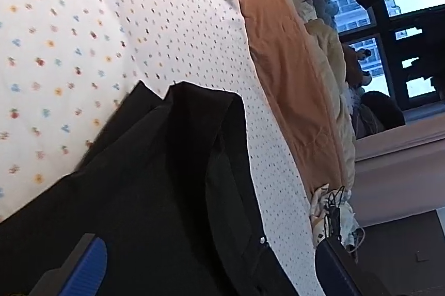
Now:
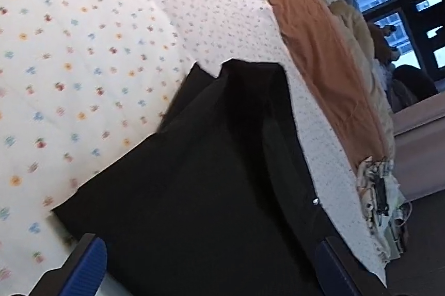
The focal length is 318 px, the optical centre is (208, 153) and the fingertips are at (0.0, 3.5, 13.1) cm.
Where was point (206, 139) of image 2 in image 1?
[137, 178]
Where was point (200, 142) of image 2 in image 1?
[129, 181]
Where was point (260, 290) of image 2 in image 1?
out of view
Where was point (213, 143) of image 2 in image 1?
[145, 183]
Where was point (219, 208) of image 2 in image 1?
[144, 259]
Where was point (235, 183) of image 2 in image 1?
[167, 227]
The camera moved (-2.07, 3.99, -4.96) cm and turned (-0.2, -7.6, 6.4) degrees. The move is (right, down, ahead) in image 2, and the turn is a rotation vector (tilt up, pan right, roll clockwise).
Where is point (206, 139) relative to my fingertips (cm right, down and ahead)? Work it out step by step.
Match in image 1: (137, 178)
Lens distortion: small
Corrected for the turn = (137, 178) rotated by (0.2, 7.6, -6.4) degrees = (183, 182)
Shift in y = 182 - 139 = 43 px
Pixels from centre = 182 - 153 = 29 px
Depth = (focal length × move down - pixels from centre × move ahead) / shift = (318 × 3.99 - 29 × (-4.96)) / 43 = (1268.82 - (-143.84)) / 43 = 1412.66 / 43 = 32.9 cm
Right of the camera = (x - centre x) × depth / focal length = (206 - 208) × 32.9 / 318 = -0.2 cm
Down from the camera = (y - centre y) × depth / focal length = (139 - 153) × 32.9 / 318 = -1.4 cm
Offset = (right, down, depth) - fingertips = (-0.2, -1.4, 32.9) - (0.0, 3.5, 13.1) = (-0.2, -4.9, 19.8) cm
Would closing now pinch that exact spot? no
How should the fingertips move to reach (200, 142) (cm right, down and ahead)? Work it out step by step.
Match in image 1: (129, 181)
Lens distortion: small
Corrected for the turn = (129, 181) rotated by (0.2, 7.6, -6.4) degrees = (176, 185)
Shift in y = 185 - 142 = 43 px
Pixels from centre = 185 - 153 = 32 px
Depth = (focal length × move down - pixels from centre × move ahead) / shift = (318 × 3.99 - 32 × (-4.96)) / 43 = (1268.82 - (-158.72)) / 43 = 1427.54 / 43 = 33.2 cm
Right of the camera = (x - centre x) × depth / focal length = (200 - 208) × 33.2 / 318 = -0.8 cm
Down from the camera = (y - centre y) × depth / focal length = (142 - 153) × 33.2 / 318 = -1.1 cm
Offset = (right, down, depth) - fingertips = (-0.8, -1.1, 33.2) - (0.0, 3.5, 13.1) = (-0.8, -4.6, 20.1) cm
Would closing now pinch that exact spot? no
